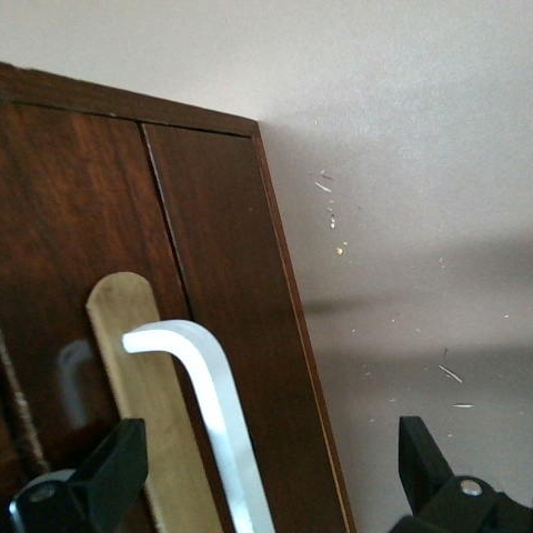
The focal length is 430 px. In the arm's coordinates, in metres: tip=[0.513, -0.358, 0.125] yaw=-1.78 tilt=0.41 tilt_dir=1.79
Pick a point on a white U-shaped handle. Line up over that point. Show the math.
White U-shaped handle: pixel (208, 411)
Where the gripper would land: (272, 433)
Gap right in the picture ≈ -0.013 m
Gap up in the picture ≈ 0.021 m
Picture right, in the arm's axes = (cos(yaw), sin(yaw)) = (cos(-1.78), sin(-1.78)) = (-0.208, -0.978)
Picture up, in the arm's axes = (-sin(yaw), cos(yaw)) = (0.978, -0.208)
Move = gap right * picture right + gap up * picture up = -0.013 * (-0.208, -0.978) + 0.021 * (0.978, -0.208) = (0.023, 0.008) m
Target = tip + move = (0.513, -0.358) + (0.023, 0.008) = (0.536, -0.350) m
Distance to move = sqrt(0.023^2 + 0.008^2) = 0.024 m
Already lined up (within 0.02 m)? 0.024 >= 0.02, so no
